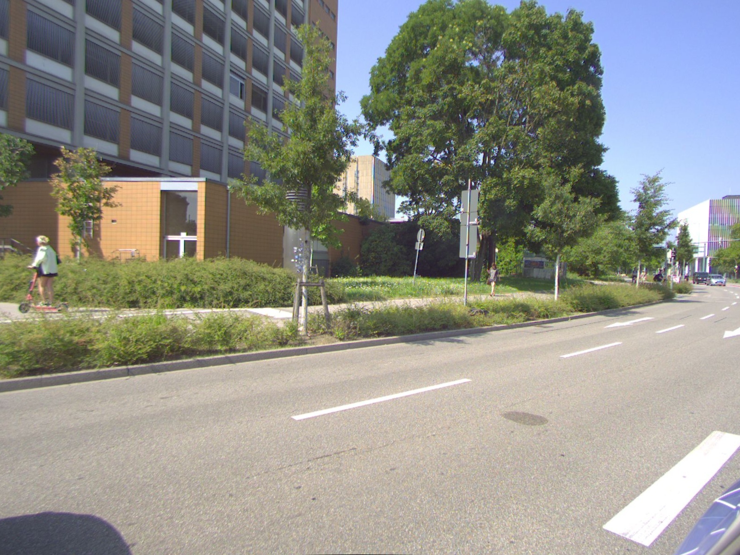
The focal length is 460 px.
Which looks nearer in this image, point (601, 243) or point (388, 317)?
point (388, 317)

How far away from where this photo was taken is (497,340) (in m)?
10.3

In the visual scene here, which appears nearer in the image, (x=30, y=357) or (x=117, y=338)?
(x=30, y=357)

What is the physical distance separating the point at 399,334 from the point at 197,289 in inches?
275

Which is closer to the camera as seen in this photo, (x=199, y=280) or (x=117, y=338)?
(x=117, y=338)

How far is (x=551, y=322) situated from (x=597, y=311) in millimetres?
4538

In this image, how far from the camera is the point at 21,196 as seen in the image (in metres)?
24.0

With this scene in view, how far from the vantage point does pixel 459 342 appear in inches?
389

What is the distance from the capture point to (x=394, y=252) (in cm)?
3604

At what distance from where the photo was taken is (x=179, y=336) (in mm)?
7351

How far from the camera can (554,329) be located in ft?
41.7

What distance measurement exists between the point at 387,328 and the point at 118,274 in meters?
8.67

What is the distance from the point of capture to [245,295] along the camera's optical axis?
14.1 meters

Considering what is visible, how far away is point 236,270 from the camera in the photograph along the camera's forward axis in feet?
48.0

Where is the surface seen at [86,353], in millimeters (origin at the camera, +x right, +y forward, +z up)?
(-4292, 6883, -1109)

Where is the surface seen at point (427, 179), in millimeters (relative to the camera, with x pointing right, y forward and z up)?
(3889, 31227, 6428)

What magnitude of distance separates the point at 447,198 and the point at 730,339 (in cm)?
1887

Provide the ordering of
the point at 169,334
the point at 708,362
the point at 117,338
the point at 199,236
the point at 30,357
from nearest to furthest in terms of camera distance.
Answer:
1. the point at 30,357
2. the point at 117,338
3. the point at 169,334
4. the point at 708,362
5. the point at 199,236

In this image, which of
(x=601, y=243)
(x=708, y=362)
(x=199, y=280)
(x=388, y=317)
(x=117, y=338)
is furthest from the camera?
(x=601, y=243)

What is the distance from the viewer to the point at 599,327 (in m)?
13.2

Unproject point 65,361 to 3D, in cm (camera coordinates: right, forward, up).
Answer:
(-433, 647, -115)

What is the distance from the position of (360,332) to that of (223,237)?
14254 millimetres

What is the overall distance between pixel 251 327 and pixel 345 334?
74.1 inches
